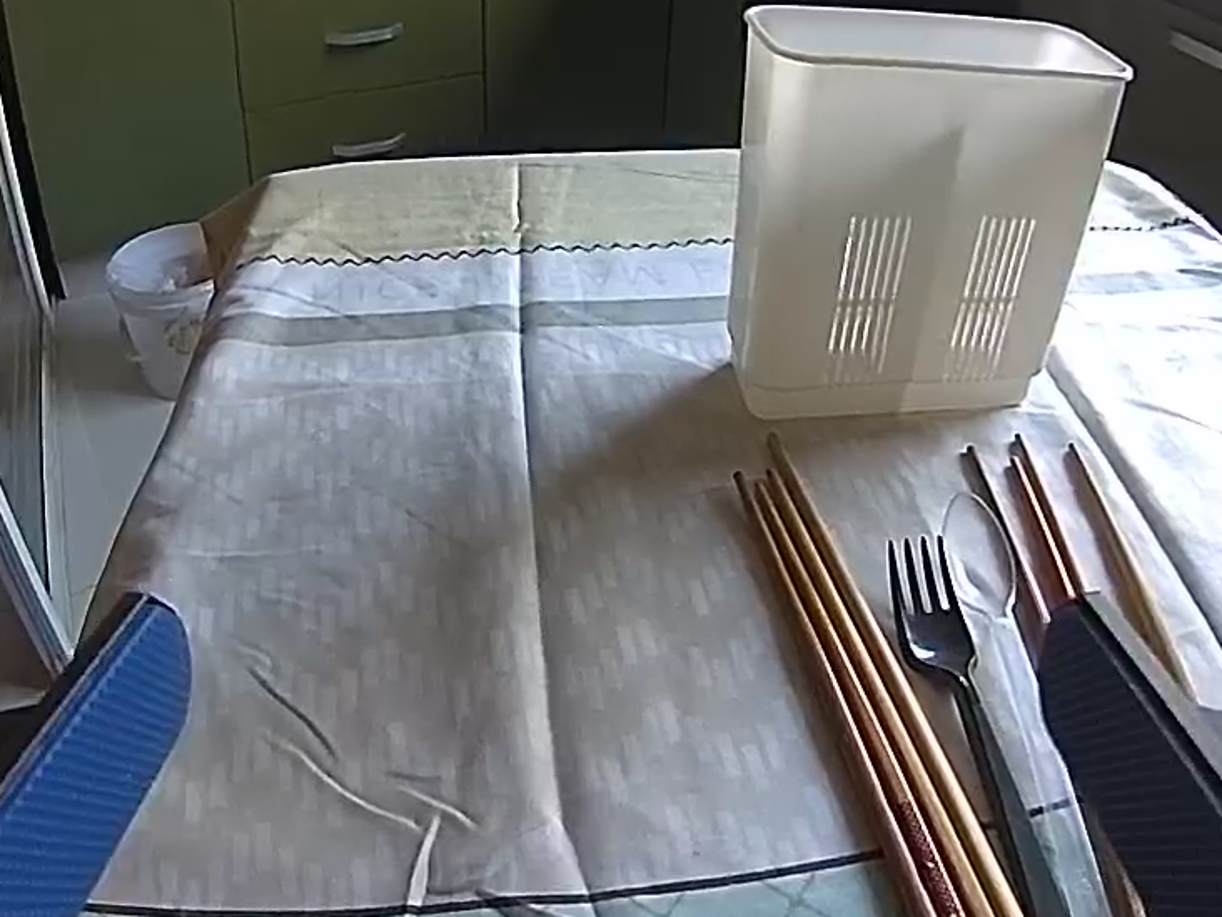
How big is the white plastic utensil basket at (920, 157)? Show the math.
Actual size ≈ 16.3 cm
Opposite edges: (916, 410), (939, 15)
Size in pixels = √((939 − 916)² + (410 − 15)²) = 396 px
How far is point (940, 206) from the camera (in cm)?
36.5
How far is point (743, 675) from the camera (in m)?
0.311
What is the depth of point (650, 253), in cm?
53.1
